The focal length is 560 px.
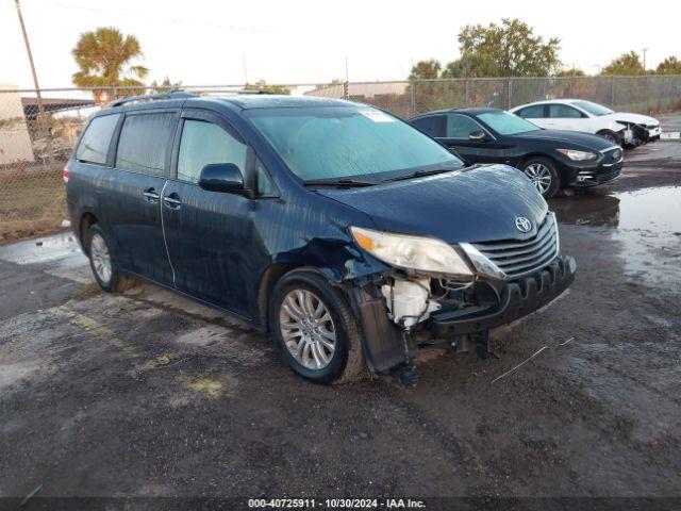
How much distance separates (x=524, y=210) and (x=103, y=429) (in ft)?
9.49

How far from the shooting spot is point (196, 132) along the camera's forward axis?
4258mm

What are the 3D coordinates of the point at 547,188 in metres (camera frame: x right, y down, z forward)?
(3.37, -1.08, 9.12)

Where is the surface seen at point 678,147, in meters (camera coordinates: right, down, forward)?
(9.42, -3.01, 15.59)

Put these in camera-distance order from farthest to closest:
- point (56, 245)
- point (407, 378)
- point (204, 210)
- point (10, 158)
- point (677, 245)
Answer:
point (10, 158) > point (56, 245) > point (677, 245) > point (204, 210) > point (407, 378)

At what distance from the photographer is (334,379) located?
3424mm

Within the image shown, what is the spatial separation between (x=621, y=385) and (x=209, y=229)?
2882mm

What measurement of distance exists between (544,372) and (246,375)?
77.2 inches

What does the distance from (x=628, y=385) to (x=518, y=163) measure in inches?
251

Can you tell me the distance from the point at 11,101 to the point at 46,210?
659 inches

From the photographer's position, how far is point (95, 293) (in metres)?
5.95

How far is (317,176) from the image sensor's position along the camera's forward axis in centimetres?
365

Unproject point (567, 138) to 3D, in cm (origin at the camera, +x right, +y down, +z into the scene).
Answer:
(367, -188, 903)

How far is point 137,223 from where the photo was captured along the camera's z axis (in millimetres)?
4828

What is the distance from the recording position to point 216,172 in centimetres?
362

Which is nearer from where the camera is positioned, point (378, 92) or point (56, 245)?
point (56, 245)

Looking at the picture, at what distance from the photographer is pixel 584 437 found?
290 centimetres

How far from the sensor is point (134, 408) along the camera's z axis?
348 cm

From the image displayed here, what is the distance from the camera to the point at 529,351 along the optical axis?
3883mm

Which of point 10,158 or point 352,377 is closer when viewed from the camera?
point 352,377

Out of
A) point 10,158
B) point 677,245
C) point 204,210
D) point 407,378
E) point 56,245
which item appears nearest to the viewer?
point 407,378

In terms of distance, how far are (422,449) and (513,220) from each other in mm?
1468

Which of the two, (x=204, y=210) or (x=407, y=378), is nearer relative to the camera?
(x=407, y=378)
